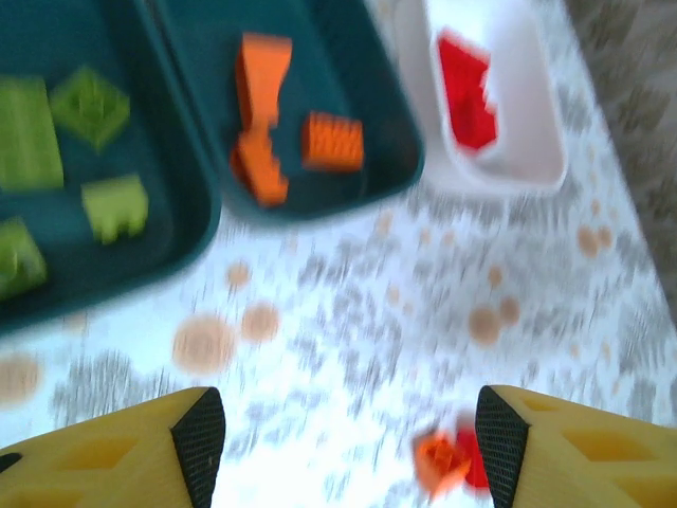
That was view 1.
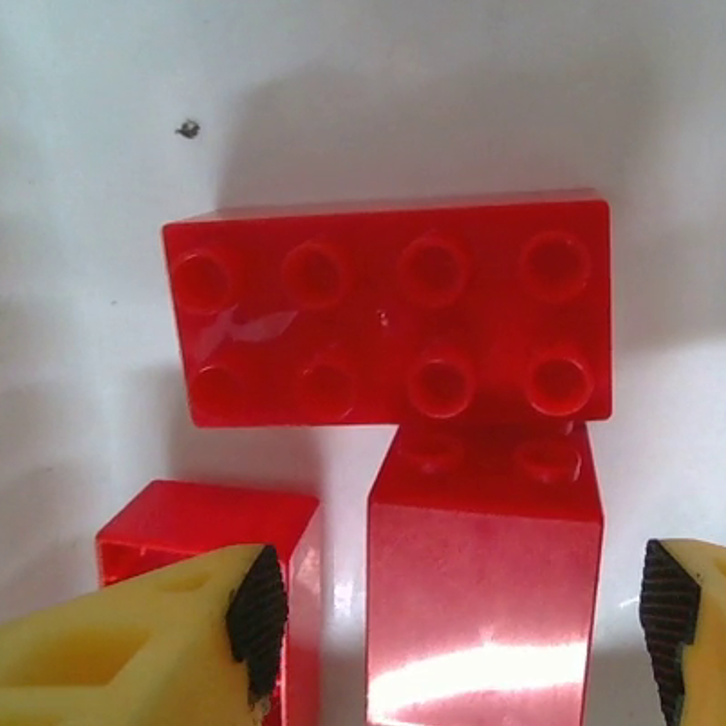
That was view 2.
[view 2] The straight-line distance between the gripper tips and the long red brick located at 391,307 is 3.7 cm.
